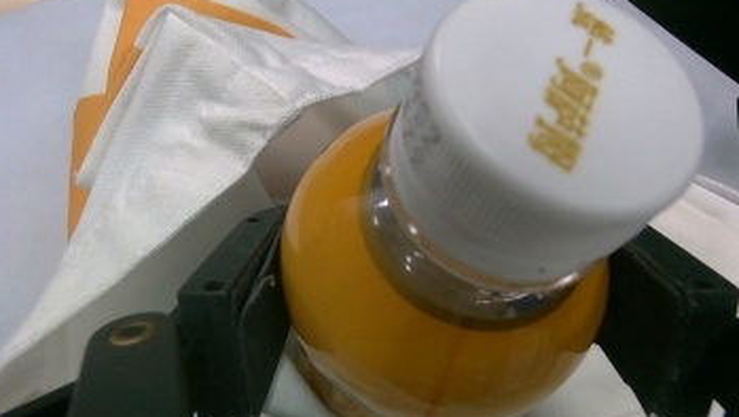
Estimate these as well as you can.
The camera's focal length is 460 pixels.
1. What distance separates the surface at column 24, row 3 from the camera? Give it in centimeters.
27.6 cm
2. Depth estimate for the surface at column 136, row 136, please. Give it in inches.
5.2 in
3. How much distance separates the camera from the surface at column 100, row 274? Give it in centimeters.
11.3 cm
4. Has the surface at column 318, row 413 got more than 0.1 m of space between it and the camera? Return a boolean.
true
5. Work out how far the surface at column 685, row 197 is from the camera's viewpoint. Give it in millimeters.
175 mm
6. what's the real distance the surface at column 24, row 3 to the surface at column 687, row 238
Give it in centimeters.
36.4 cm
